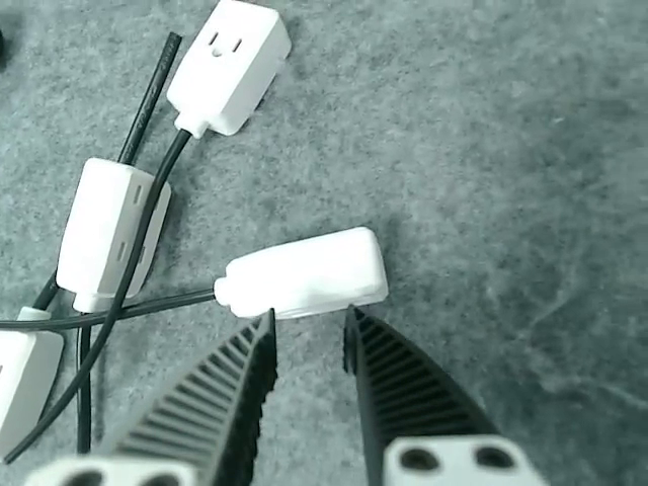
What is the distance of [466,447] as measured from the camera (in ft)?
0.249

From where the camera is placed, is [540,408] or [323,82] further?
[323,82]

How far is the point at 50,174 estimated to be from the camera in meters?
0.205

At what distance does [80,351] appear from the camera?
0.172 meters

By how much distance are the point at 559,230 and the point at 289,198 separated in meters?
0.095

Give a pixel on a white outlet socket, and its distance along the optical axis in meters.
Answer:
(304,273), 0.138 meters

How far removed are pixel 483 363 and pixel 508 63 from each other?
0.107m

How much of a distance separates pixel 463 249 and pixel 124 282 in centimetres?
11.9

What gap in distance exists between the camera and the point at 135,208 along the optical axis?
0.164m

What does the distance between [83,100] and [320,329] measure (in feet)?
0.500

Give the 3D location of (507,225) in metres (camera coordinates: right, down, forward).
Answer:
(0.063, -0.006, 0.155)

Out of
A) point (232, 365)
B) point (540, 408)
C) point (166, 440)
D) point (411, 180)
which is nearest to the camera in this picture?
point (166, 440)

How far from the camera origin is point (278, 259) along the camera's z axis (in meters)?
0.141

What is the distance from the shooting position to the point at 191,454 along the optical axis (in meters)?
0.078

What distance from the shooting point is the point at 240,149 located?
0.184 metres

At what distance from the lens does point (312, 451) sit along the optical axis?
0.153 meters

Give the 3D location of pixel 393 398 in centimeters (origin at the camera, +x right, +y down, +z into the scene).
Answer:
(1.4, 3.1, 9.1)

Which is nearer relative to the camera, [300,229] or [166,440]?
[166,440]
